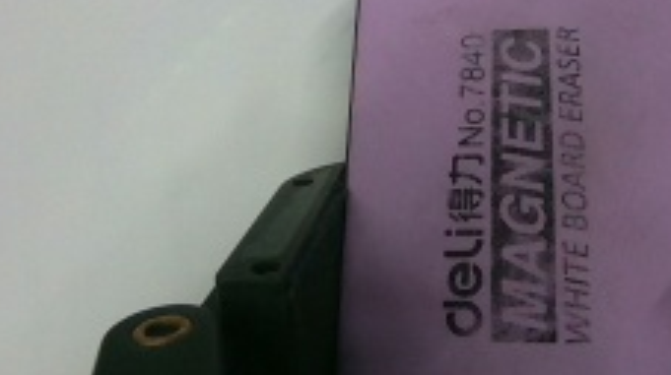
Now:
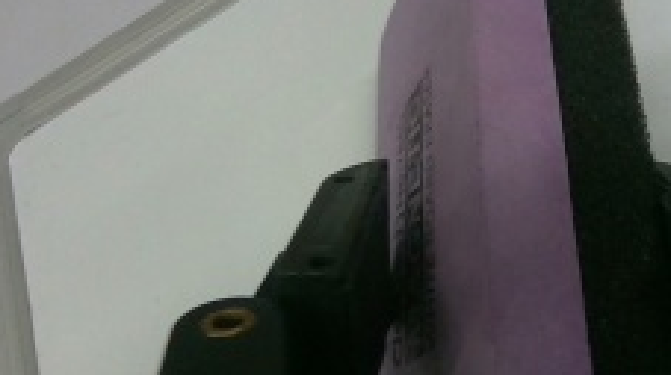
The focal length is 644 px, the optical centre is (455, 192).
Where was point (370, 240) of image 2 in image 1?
on the gripper
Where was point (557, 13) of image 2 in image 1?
moved
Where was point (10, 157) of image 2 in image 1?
out of view
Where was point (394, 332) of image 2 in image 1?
moved
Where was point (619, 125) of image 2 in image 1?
on the gripper
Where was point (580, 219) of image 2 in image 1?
moved
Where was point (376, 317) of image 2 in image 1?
on the gripper
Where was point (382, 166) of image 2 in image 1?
on the gripper
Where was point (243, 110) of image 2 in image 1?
out of view
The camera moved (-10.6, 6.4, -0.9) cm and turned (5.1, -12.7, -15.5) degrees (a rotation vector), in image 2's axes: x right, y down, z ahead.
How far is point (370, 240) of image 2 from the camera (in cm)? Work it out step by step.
Same point in image 1: it moves with the camera, so can't triangulate
Depth by eye ≈ 8.6 cm
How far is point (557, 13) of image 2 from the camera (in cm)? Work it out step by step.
Same point in image 1: it moved, so can't triangulate
Depth by eye ≈ 9.5 cm
